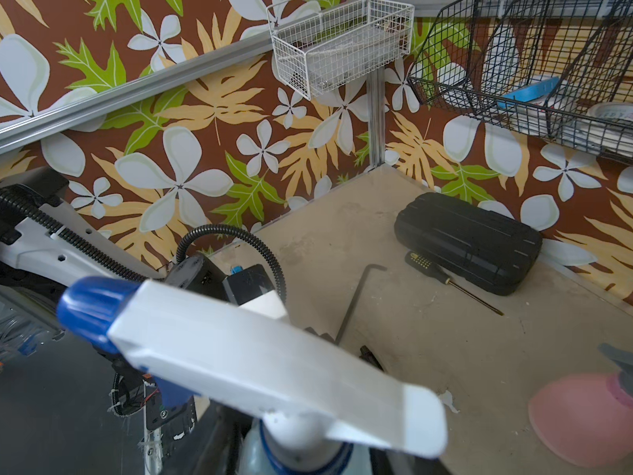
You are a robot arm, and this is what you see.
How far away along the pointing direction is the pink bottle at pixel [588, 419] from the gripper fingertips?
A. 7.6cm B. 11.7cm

B. 11.7cm

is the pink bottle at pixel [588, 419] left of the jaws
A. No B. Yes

A. No

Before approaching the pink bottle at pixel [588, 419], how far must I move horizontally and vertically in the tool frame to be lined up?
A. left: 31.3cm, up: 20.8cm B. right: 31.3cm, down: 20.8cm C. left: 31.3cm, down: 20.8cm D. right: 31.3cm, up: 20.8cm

B. right: 31.3cm, down: 20.8cm

